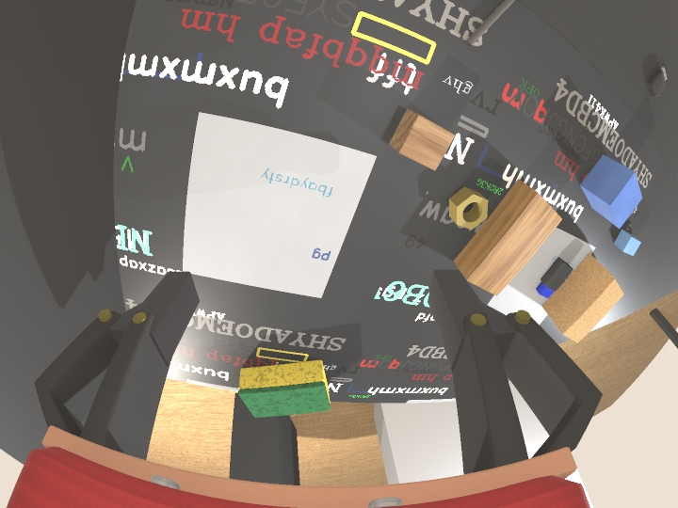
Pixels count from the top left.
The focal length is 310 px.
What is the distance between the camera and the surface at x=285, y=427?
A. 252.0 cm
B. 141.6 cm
B. 141.6 cm
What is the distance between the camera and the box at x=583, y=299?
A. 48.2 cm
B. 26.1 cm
B. 26.1 cm
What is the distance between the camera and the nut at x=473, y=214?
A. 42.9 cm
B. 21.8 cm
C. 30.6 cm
B. 21.8 cm
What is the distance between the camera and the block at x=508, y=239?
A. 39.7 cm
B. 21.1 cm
B. 21.1 cm
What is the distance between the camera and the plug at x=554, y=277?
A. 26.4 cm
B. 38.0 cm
A. 26.4 cm
